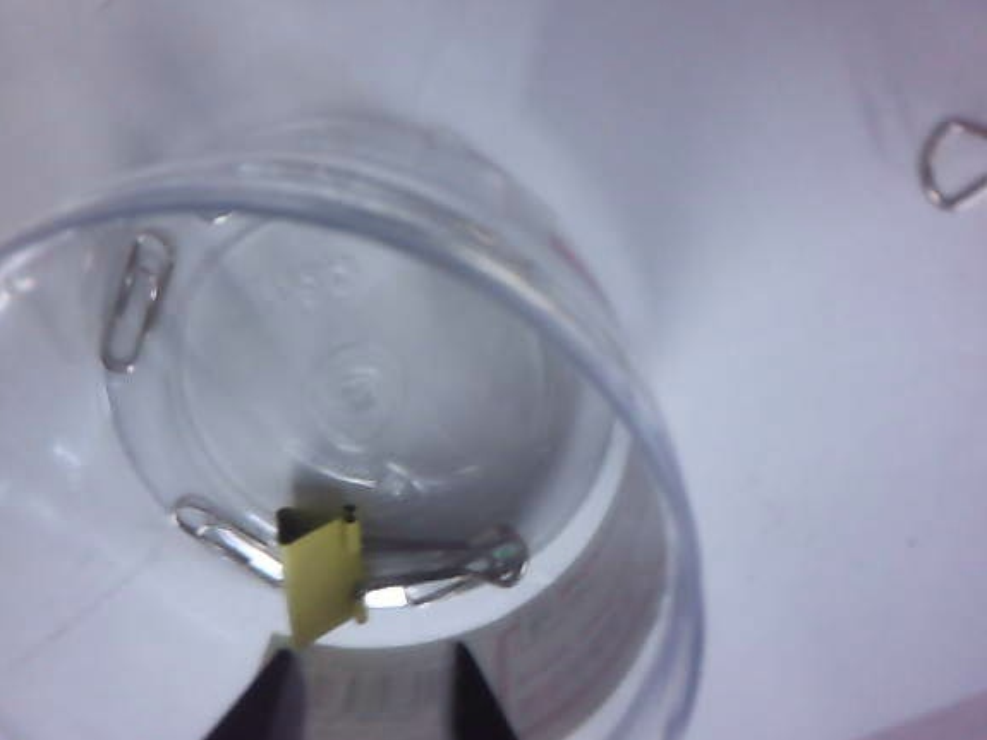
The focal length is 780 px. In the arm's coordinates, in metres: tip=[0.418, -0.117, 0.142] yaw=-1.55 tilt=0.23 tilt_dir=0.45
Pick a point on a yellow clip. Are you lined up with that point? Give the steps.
Yellow clip: pixel (321, 570)
Spot straight below the gripper: (432, 475)
Gap right in the image ≈ -0.018 m
Gap up in the image ≈ -0.015 m
Image right, in the arm's axes = (cos(yaw), sin(yaw)) = (cos(-1.55), sin(-1.55)) = (0.021, -1.000)
Image up, in the arm's axes = (-sin(yaw), cos(yaw)) = (1.000, 0.021)
Move = gap right × image right + gap up × image up = -0.018 × (0.021, -1.000) + (-0.015) × (1.000, 0.021) = (-0.015, 0.018) m
New position = tip + move = (0.418, -0.117) + (-0.015, 0.018) = (0.403, -0.099) m
Distance to move = √((-0.015)² + 0.018²) = 0.023 m
Lined up (within 0.02 m)? 0.023 ≥ 0.02, so no
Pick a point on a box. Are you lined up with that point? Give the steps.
Box: pixel (610, 390)
Spot straight below the gripper: (432, 475)
Gap right in the image ≈ 0.032 m
Gap up in the image ≈ 0.018 m
Image right, in the arm's axes = (cos(yaw), sin(yaw)) = (cos(-1.55), sin(-1.55)) = (0.021, -1.000)
Image up, in the arm's axes = (-sin(yaw), cos(yaw)) = (1.000, 0.021)
Move = gap right × image right + gap up × image up = 0.032 × (0.021, -1.000) + 0.018 × (1.000, 0.021) = (0.019, -0.032) m
New position = tip + move = (0.418, -0.117) + (0.019, -0.032) = (0.437, -0.149) m
Distance to move = √(0.019² + (-0.032)²) = 0.037 m
Lined up (within 0.02 m)? 0.037 ≥ 0.02, so no
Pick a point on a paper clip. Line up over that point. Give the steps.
Paper clip: pixel (134, 303)
Spot straight below the gripper: (432, 475)
Gap right in the image ≈ -0.053 m
Gap up in the image ≈ 0.031 m
Image right, in the arm's axes = (cos(yaw), sin(yaw)) = (cos(-1.55), sin(-1.55)) = (0.021, -1.000)
Image up, in the arm's axes = (-sin(yaw), cos(yaw)) = (1.000, 0.021)
Move = gap right × image right + gap up × image up = -0.053 × (0.021, -1.000) + 0.031 × (1.000, 0.021) = (0.030, 0.054) m
New position = tip + move = (0.418, -0.117) + (0.030, 0.054) = (0.448, -0.063) m
Distance to move = √(0.030² + 0.054²) = 0.062 m
Lined up already (within 0.02 m)? 0.062 ≥ 0.02, so no
